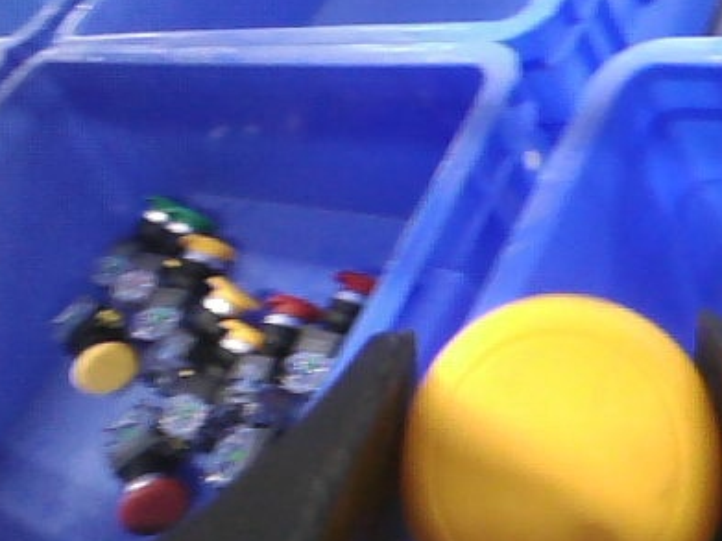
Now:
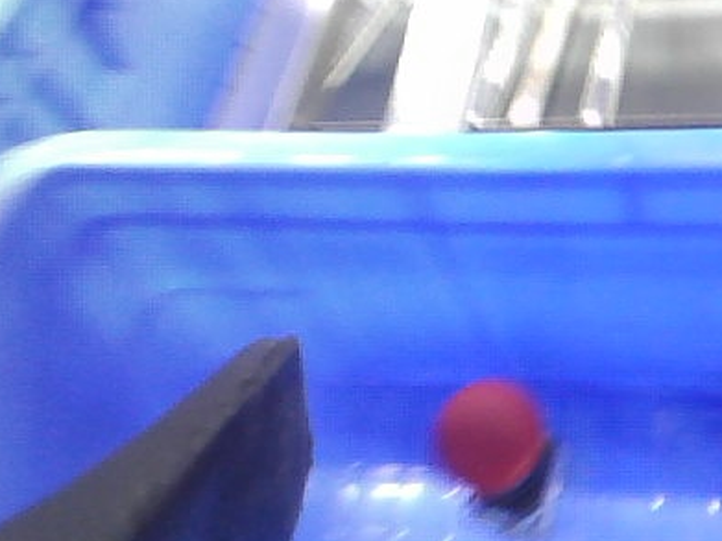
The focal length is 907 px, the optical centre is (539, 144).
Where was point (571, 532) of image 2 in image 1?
out of view
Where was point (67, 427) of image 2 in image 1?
[636, 271]
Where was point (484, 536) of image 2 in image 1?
out of view
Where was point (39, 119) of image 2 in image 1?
[597, 36]
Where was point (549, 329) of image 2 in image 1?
out of view
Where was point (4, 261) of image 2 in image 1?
[613, 132]
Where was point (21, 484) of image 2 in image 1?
hidden
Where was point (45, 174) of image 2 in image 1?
[642, 71]
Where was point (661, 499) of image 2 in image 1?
out of view
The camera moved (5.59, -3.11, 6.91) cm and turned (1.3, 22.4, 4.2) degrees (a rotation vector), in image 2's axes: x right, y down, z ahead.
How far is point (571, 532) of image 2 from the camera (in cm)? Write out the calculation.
Same point in image 1: out of view, so can't triangulate
Estimated depth ~ 35.9 cm
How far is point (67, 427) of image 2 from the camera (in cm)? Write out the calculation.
Same point in image 1: (636, 271)
Lens distortion: small
With the camera's turn undone = (636, 271) rotated by (-1.3, -22.4, -4.2) degrees = (284, 303)
Parallax in x = 284 - 67 = 217 px
Pixels from centre = 284 - 539 = -255 px
Depth = (focal length * move right - pixels from centre * move ahead) / parallax = (907 * 5.59 - (-255) * 6.91) / 217 = (5070.13 - (-1762.05)) / 217 = 6832.18 / 217 = 31.5 cm
